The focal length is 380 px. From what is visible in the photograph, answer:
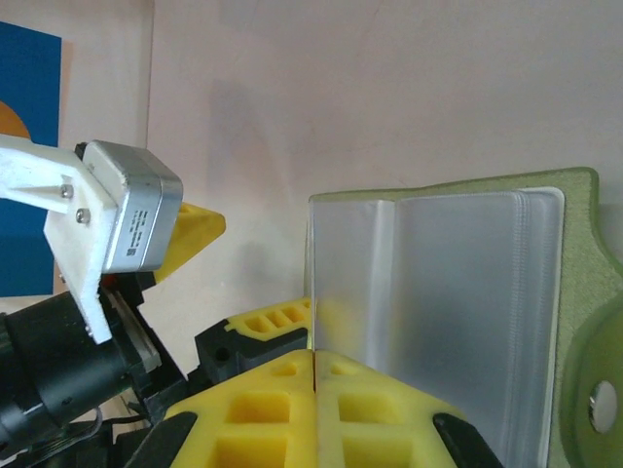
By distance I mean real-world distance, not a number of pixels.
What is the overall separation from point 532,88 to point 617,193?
45 mm

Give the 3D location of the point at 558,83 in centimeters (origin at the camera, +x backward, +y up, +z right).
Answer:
(-12.3, 4.9, 8.1)

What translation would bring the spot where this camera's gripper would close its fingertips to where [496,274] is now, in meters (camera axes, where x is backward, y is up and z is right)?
(-0.043, 0.019, 0.066)

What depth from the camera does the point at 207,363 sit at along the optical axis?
0.515 feet

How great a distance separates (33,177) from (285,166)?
0.507ft

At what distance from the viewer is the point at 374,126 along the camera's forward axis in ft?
0.637

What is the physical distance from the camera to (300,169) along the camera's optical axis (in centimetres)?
25.1

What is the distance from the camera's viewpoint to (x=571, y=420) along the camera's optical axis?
0.116 metres

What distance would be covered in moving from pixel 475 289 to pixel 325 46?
169mm

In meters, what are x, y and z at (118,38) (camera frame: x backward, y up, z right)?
(-0.652, 0.336, -0.329)

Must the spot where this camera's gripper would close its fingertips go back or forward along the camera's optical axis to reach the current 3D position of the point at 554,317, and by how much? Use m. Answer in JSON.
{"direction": "forward", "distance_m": 0.028}

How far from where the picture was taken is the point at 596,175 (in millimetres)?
114

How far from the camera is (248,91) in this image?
1.053 feet

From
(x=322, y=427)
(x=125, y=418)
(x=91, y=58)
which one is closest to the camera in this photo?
(x=322, y=427)

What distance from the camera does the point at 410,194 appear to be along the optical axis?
173mm

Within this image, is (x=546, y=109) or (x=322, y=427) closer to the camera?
(x=322, y=427)

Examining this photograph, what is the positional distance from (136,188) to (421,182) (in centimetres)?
11.6

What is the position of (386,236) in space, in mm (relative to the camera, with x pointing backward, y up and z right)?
(-184, -1, 37)

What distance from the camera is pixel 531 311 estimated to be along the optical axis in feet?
0.418

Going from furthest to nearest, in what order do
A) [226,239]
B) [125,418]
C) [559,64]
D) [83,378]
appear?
1. [125,418]
2. [226,239]
3. [83,378]
4. [559,64]

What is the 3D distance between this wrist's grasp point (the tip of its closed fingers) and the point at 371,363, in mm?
104

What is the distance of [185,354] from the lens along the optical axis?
0.444 metres

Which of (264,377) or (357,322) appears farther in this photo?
(357,322)

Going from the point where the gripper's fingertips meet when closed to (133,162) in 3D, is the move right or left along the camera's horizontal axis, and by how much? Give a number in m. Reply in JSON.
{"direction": "left", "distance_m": 0.068}

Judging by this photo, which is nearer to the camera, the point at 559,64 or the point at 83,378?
the point at 559,64

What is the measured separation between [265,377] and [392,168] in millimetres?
131

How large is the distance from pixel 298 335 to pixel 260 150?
6.63 inches
